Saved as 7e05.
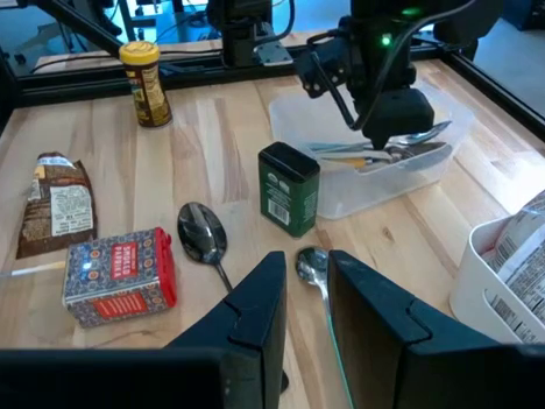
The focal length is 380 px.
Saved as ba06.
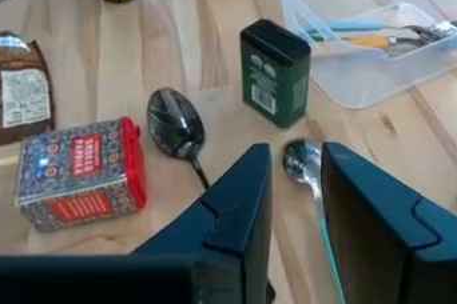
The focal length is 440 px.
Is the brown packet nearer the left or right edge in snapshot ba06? Left.
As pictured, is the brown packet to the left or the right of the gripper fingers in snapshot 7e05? Left.
